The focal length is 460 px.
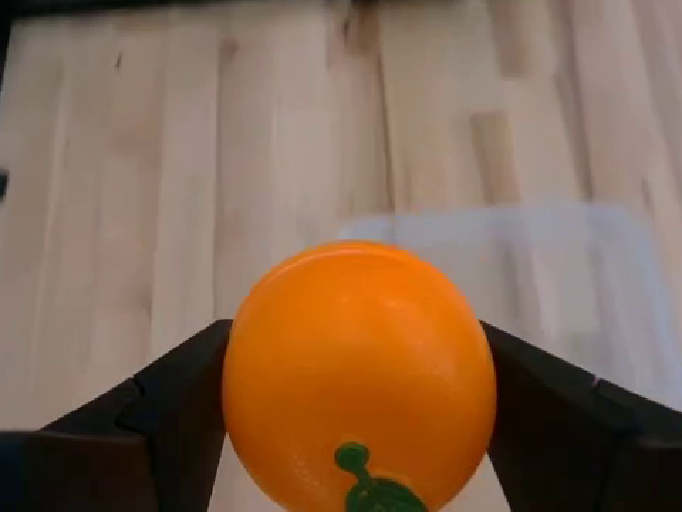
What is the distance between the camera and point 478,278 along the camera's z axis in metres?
0.336

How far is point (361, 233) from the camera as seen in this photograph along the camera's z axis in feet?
1.139

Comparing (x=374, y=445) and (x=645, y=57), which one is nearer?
(x=374, y=445)

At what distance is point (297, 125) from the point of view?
0.373 meters

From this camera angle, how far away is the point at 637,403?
0.228ft

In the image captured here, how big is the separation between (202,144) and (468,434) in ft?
1.132

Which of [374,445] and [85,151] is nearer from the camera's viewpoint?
[374,445]

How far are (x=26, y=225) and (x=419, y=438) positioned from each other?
0.391 meters

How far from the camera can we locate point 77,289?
34.0 cm

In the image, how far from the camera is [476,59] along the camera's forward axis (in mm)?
385

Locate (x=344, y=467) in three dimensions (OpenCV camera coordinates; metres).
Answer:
(0.000, 0.034, 0.073)

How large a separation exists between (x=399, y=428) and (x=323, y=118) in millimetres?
331

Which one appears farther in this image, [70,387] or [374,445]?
[70,387]

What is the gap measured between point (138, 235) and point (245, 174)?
0.315 ft

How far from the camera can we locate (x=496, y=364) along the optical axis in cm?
9.0

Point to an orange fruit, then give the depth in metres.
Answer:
[357,373], 0.074 metres

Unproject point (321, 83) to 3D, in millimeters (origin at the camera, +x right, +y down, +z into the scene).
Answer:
(-16, -144, 383)

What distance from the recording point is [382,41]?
392mm
